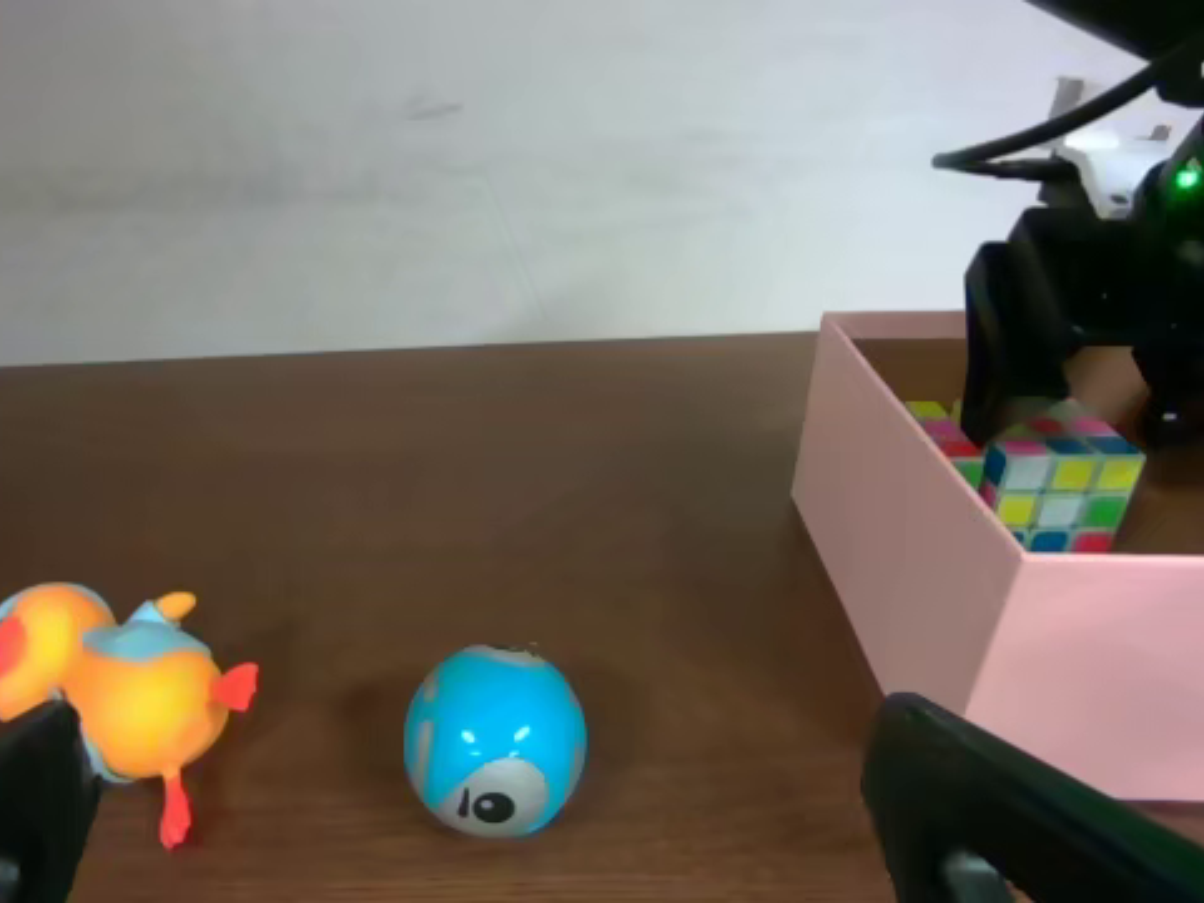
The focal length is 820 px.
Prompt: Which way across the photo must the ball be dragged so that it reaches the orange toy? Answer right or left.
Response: Left.

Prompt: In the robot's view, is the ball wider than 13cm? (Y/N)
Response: N.

